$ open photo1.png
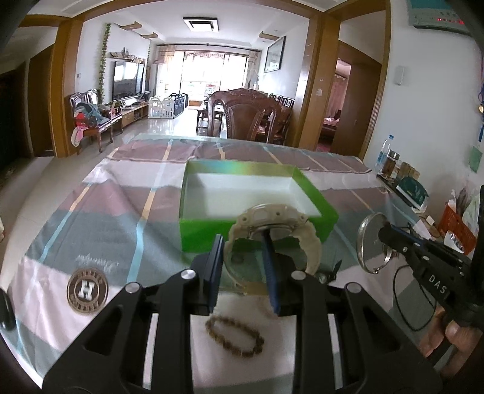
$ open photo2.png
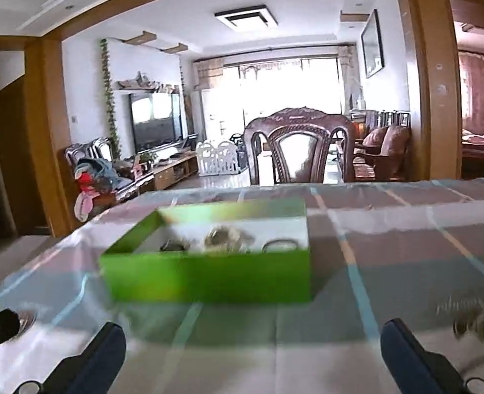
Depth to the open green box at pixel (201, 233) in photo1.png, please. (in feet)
The camera is 0.8ft from the open green box at pixel (201, 233) in photo1.png.

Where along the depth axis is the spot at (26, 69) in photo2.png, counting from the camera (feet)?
I'd estimate 8.8ft.

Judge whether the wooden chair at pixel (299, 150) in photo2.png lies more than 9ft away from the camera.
no

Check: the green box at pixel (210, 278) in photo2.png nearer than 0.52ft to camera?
no

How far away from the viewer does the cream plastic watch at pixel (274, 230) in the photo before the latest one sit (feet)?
I'd estimate 0.4ft.

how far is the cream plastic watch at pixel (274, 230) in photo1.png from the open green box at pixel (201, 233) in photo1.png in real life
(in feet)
Approximately 0.5ft.

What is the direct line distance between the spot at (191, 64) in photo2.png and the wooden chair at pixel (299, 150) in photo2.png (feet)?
Looks like 17.7ft.

